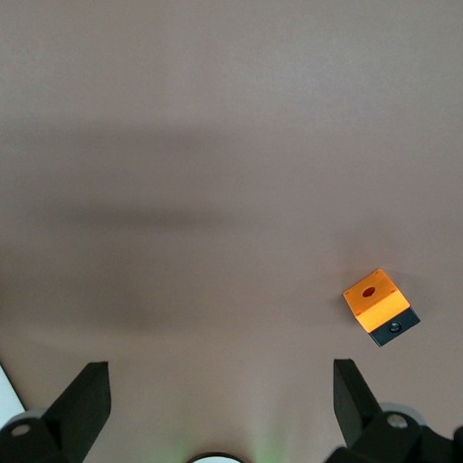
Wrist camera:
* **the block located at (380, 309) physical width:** 0.071 m
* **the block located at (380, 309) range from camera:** 0.533 m
